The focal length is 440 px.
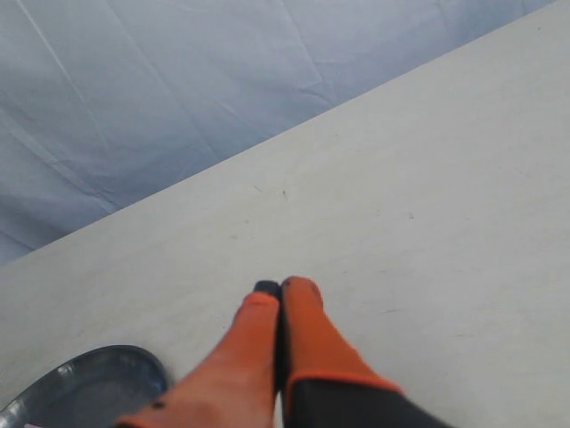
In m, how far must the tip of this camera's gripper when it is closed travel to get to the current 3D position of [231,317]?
0.305

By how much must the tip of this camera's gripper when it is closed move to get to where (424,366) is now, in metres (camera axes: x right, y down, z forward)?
(0.092, 0.078, 0.166)

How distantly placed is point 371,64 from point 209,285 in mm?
511

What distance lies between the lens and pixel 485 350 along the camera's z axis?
0.276m

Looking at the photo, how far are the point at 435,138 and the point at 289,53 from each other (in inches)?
14.62

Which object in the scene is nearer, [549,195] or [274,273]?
[549,195]

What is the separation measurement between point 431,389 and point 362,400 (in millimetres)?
240

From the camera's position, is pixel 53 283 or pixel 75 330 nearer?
pixel 75 330

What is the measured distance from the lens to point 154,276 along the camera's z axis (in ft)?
1.754

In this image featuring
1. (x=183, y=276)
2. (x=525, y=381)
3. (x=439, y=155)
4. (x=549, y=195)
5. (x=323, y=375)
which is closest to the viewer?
(x=323, y=375)

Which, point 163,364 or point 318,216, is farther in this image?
point 318,216

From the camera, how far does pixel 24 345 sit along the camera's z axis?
55.0 cm

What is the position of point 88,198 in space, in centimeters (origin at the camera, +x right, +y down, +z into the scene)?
(-39.9, 0.4, 90.5)

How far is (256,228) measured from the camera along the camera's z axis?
51.2cm

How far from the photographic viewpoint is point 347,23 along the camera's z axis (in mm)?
742

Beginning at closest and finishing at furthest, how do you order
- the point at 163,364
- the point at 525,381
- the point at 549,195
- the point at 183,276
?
the point at 525,381 → the point at 549,195 → the point at 163,364 → the point at 183,276

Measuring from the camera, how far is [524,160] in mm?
393

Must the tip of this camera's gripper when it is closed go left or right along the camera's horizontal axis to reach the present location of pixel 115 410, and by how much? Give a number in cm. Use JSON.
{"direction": "left", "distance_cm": 14.5}

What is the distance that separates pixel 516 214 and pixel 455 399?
16.0 cm

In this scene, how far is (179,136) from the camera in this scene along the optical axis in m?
0.840

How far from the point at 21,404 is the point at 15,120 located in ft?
1.808

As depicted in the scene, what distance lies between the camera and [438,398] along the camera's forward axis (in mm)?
267

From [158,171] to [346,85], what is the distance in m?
0.402

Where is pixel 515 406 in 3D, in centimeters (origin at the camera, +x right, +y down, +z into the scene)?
(12.8, 11.6, 24.5)

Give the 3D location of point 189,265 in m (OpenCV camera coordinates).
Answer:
(-0.111, 0.081, 0.518)

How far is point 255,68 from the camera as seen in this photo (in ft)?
2.546

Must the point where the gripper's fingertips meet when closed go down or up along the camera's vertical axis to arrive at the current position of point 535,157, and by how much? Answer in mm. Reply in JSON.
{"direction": "up", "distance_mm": 66}
